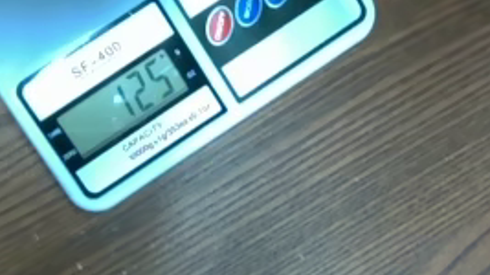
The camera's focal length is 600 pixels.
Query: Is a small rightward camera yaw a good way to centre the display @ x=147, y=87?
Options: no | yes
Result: no
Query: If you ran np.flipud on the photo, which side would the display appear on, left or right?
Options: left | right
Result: left
